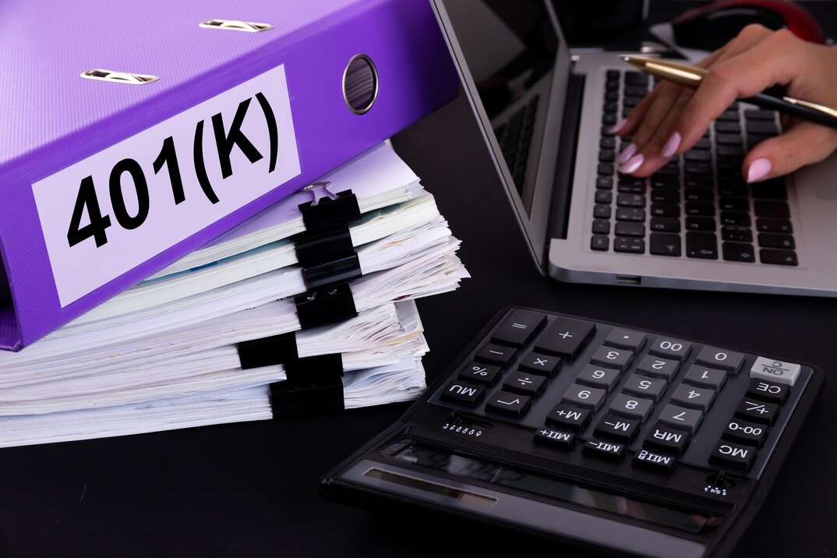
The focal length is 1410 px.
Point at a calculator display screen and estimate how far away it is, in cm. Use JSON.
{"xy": [552, 488], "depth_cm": 60.6}
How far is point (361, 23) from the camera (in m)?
0.727
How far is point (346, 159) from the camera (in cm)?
72.9
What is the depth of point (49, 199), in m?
0.586
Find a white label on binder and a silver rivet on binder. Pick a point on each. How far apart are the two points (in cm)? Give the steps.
White label on binder: at (165, 184), depth ≈ 63.0 cm
Silver rivet on binder: at (119, 77), depth ≈ 64.3 cm
Offset across the image ≈ 5.5 cm
Depth offset = 64.3 - 63.0 = 1.3 cm
Distance = sqrt(offset across the image^2 + depth offset^2) = sqrt(5.5^2 + 1.3^2) = 5.7 cm
